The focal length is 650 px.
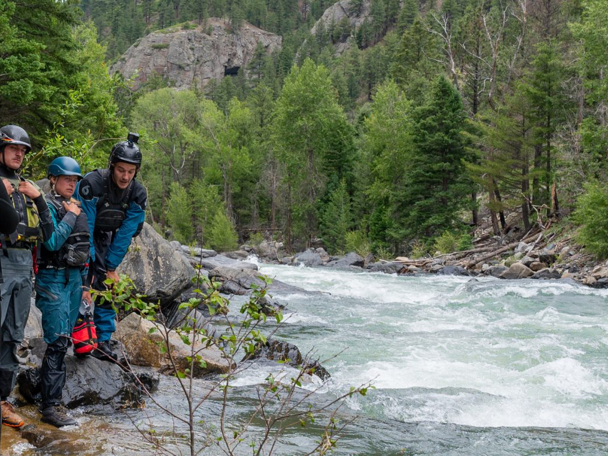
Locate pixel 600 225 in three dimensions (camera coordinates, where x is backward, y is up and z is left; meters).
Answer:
(-22.17, 0.08, -9.75)

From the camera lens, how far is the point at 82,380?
16.1 feet

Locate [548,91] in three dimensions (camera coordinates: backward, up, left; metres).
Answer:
(-28.86, 5.90, -10.54)

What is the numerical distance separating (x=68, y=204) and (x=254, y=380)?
3.20 m

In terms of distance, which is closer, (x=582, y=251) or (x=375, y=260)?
(x=582, y=251)

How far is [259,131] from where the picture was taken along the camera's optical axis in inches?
2112

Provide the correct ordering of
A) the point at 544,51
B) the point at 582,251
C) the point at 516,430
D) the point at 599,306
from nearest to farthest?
1. the point at 516,430
2. the point at 599,306
3. the point at 582,251
4. the point at 544,51

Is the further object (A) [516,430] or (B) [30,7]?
(B) [30,7]

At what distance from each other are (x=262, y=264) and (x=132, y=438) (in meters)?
26.9

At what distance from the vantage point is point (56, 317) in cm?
431

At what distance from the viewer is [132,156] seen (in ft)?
15.8

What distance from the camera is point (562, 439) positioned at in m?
5.67

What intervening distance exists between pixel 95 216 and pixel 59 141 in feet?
10.6

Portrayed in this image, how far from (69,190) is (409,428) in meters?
3.50

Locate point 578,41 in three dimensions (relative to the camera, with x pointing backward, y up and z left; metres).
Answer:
(-39.25, 10.95, -16.02)

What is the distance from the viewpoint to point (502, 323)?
40.0 ft

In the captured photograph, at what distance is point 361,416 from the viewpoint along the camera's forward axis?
5.98 metres

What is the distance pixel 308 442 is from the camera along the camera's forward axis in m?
4.90

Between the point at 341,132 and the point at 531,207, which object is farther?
the point at 341,132

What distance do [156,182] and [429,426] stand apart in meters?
44.1

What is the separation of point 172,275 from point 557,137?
24.5 meters

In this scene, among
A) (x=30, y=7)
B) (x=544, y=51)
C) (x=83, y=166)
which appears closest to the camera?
(x=83, y=166)

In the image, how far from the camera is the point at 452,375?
7.86 m
